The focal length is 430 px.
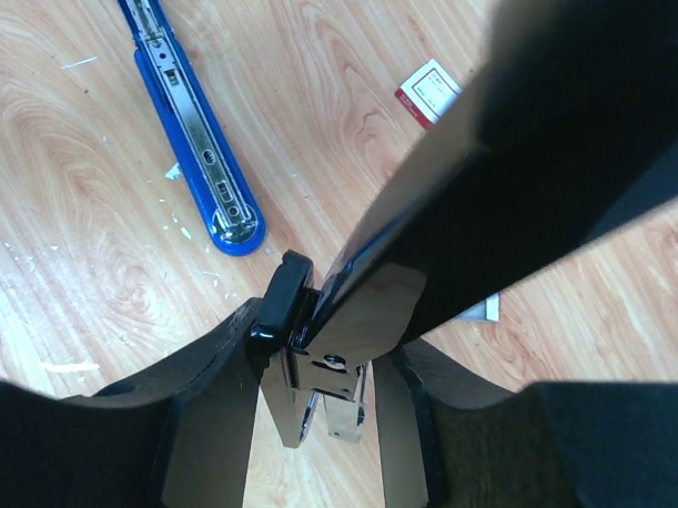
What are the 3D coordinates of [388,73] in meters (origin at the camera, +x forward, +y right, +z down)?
(0.329, 0.038, -0.138)

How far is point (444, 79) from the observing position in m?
0.326

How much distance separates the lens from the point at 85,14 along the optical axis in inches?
11.24

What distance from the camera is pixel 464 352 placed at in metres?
0.316

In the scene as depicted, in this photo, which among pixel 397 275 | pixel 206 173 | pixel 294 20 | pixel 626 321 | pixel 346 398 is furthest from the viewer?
pixel 626 321

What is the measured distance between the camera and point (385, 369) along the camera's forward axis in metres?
0.094

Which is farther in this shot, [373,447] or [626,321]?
[626,321]

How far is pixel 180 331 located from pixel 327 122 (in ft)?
0.581

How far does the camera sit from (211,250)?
28.6cm

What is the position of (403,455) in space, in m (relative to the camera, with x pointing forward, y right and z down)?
(0.071, 0.011, 0.033)

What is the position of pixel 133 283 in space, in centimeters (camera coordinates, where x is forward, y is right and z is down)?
(27.3, -13.1, 1.9)

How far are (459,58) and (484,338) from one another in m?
0.222

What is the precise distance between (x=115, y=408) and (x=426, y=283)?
0.043 m

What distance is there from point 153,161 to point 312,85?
0.124 meters

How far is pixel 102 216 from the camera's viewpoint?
0.273m

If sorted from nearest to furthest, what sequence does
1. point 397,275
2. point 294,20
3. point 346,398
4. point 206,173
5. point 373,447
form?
point 397,275 → point 346,398 → point 206,173 → point 373,447 → point 294,20

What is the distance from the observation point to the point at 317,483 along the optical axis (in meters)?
0.283

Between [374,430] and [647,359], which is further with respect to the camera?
[647,359]

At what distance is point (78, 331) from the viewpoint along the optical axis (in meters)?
0.263

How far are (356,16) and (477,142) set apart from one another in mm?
333

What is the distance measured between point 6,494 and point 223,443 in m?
0.055

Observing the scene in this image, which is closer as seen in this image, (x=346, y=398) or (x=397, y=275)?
(x=397, y=275)

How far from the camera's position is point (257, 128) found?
0.992ft
